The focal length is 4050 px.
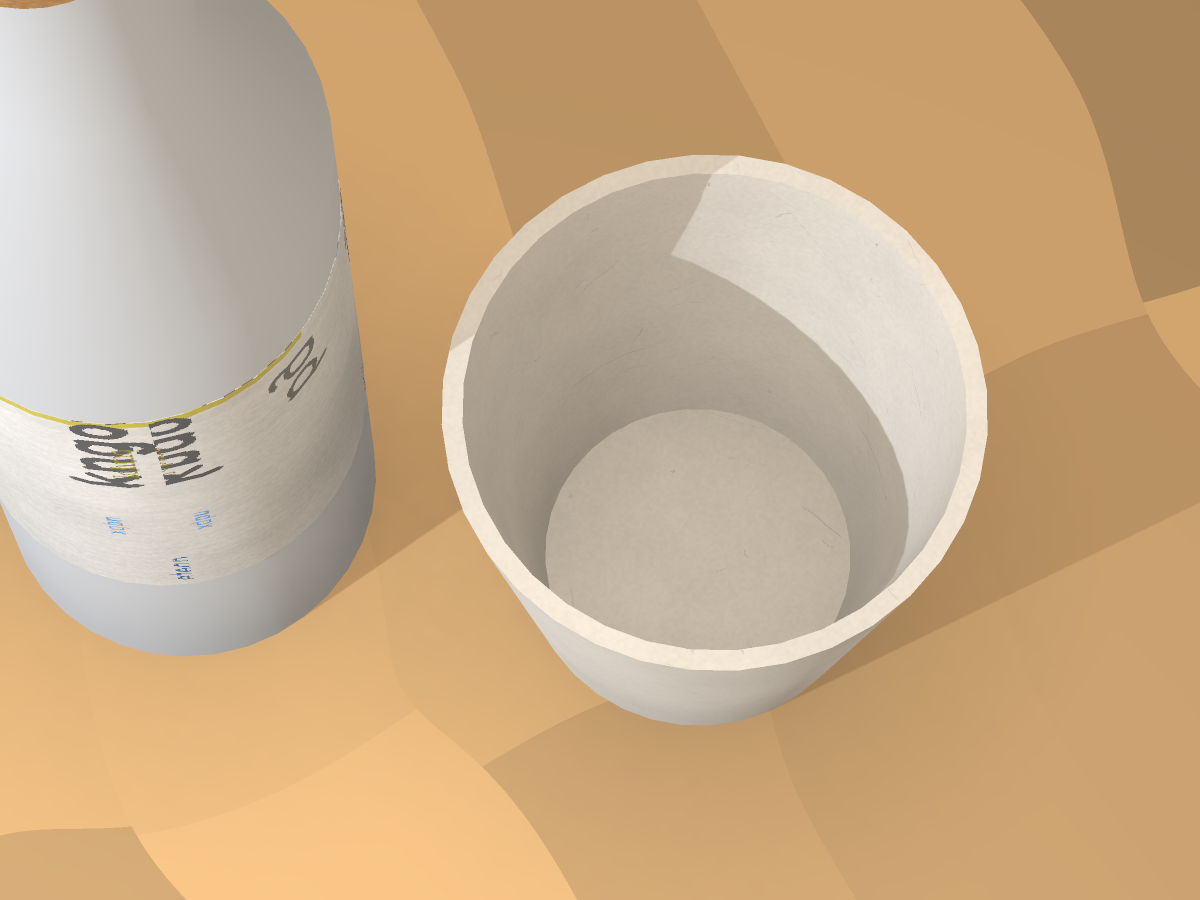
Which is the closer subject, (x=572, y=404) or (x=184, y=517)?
(x=184, y=517)

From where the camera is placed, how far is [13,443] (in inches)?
22.14

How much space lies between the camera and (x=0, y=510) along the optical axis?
25.87 inches

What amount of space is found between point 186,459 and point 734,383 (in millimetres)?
122

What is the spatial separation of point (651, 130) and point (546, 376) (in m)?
0.071

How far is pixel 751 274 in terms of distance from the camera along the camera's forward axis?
24.40 inches

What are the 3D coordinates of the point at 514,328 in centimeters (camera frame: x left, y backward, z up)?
(1.3, -60.3, 1.8)

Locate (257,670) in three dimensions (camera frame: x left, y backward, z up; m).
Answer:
(0.055, -0.649, -0.035)

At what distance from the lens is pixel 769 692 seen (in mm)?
612

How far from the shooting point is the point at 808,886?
2.096 ft

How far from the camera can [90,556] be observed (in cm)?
60.3

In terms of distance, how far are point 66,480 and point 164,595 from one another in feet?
0.173

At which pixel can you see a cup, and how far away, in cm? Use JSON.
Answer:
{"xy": [712, 428], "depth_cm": 65.9}

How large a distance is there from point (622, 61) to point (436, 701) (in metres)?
0.115

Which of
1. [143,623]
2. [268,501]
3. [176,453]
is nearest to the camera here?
[176,453]

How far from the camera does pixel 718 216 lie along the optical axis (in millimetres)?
606

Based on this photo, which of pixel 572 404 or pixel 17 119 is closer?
pixel 17 119

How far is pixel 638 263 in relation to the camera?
0.615 m
